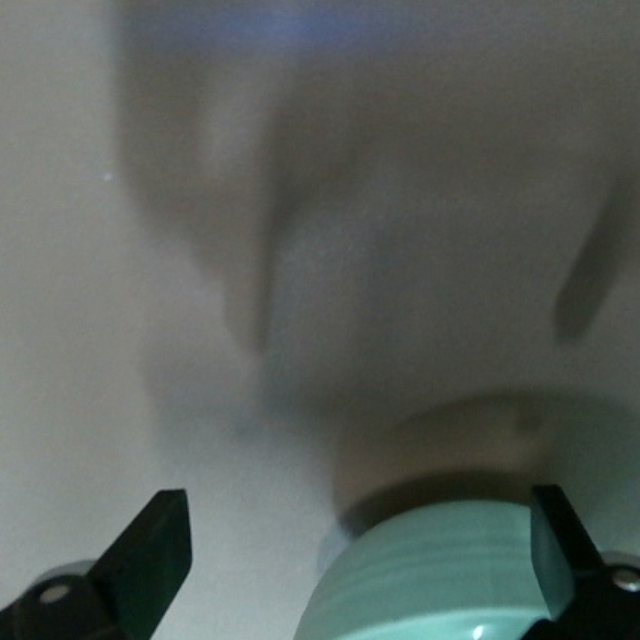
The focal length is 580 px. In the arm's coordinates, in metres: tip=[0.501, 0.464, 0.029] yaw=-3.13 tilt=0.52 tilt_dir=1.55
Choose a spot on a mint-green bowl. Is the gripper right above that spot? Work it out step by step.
Mint-green bowl: at (442, 571)
Where the gripper would land: (367, 408)
Gap right in the image ~ 0.023 m
Gap up in the image ~ -0.022 m
Image right, in the arm's axes = (cos(yaw), sin(yaw)) = (cos(-3.13), sin(-3.13)) = (-1.000, -0.012)
Image up, in the arm's axes = (-sin(yaw), cos(yaw)) = (0.012, -1.000)
Move = gap right * image right + gap up * image up = 0.023 * (-1.000, -0.012) + (-0.022) * (0.012, -1.000) = (-0.023, 0.022) m
New position = tip + move = (0.501, 0.464) + (-0.023, 0.022) = (0.478, 0.486) m
Distance to move = sqrt((-0.023)**2 + 0.022**2) = 0.032 m
Lined up (within 0.02 m)? 0.032 >= 0.02, so no
